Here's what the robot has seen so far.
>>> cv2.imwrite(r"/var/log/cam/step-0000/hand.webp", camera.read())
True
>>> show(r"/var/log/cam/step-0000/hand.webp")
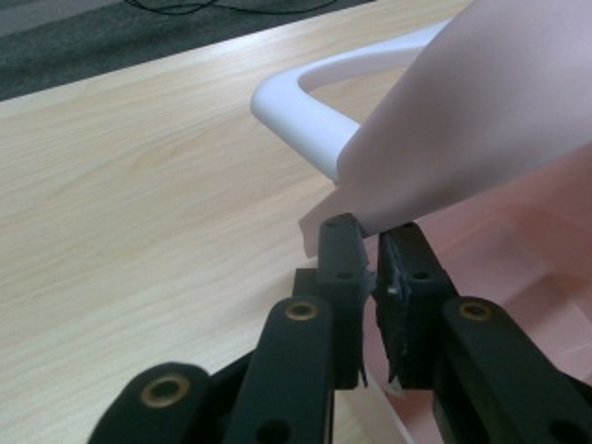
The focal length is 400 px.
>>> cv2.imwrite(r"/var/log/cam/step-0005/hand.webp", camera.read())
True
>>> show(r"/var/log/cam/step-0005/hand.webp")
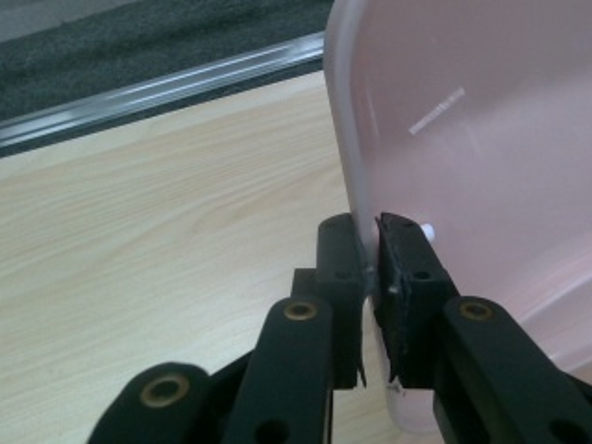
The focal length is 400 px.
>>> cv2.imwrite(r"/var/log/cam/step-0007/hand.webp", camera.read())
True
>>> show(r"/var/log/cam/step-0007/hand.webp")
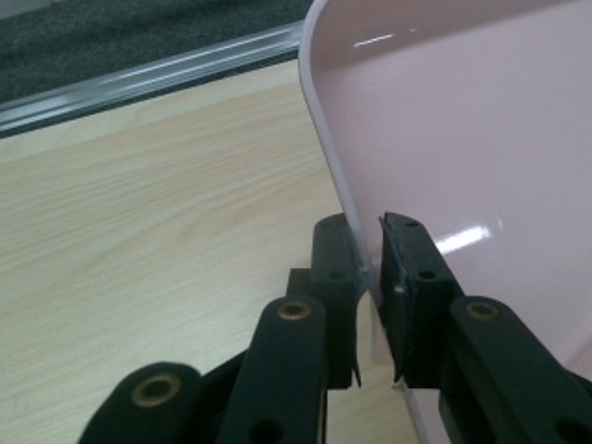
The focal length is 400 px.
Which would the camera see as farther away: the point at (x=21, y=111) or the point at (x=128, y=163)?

The point at (x=21, y=111).

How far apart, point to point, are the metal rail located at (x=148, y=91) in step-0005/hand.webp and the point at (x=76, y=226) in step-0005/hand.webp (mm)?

922 mm.

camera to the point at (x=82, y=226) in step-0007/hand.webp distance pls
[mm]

275 mm.

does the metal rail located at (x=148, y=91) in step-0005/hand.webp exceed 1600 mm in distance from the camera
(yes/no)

No.

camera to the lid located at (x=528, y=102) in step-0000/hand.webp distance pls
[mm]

61 mm.

